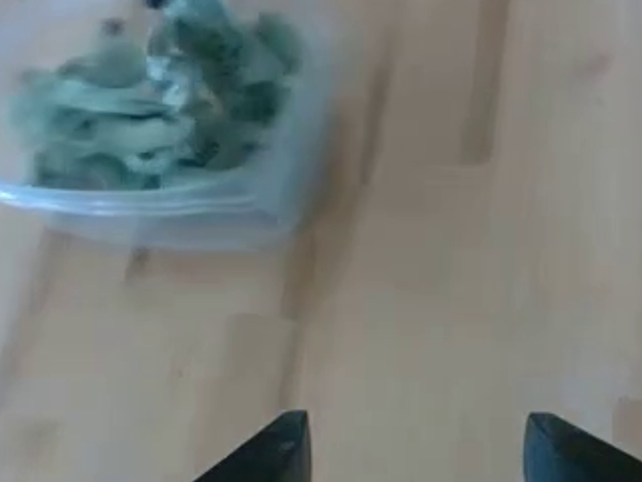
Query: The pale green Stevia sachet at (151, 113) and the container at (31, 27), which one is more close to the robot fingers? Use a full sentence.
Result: Among the pale green Stevia sachet at (151, 113) and the container at (31, 27), the end effector's fingertips are closer to the pale green Stevia sachet.
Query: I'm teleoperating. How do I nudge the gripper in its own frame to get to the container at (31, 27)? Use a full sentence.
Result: In the end effector's own frame, reaching the container at (31, 27) takes a move of 0.171 m to the left, 0.085 m up and 0.246 m forward.
